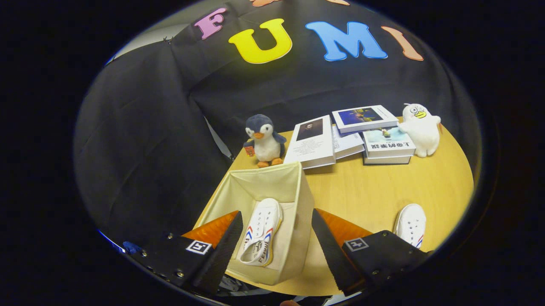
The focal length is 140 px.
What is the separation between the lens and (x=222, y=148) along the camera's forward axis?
1071mm

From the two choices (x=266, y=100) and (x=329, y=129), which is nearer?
(x=329, y=129)

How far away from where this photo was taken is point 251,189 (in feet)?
1.211

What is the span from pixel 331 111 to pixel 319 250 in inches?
28.43

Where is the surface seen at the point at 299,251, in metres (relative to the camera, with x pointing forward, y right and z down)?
(0.197, 0.041, 0.193)

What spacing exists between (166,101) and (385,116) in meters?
1.151

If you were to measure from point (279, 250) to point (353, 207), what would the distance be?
229 mm

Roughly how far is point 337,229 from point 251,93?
82.0 centimetres

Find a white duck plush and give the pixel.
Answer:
(419,129)

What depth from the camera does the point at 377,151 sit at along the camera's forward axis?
32.9 centimetres

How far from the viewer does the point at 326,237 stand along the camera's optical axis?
9.4 centimetres

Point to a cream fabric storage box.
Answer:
(301, 199)

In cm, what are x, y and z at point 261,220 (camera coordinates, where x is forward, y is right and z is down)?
(32.1, -3.9, 18.2)

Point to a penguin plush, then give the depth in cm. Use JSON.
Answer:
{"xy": [264, 141], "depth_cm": 51.2}

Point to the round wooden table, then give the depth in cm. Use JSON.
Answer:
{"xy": [383, 191], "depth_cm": 28.7}

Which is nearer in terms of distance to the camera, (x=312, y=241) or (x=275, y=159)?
(x=312, y=241)

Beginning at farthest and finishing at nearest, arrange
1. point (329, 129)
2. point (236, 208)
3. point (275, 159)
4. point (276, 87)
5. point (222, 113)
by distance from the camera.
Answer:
1. point (222, 113)
2. point (276, 87)
3. point (275, 159)
4. point (329, 129)
5. point (236, 208)

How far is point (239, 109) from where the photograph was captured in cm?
81.4

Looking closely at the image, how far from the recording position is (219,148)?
3.426 feet

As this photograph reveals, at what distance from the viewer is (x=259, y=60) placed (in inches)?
21.88

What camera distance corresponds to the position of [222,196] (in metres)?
0.306
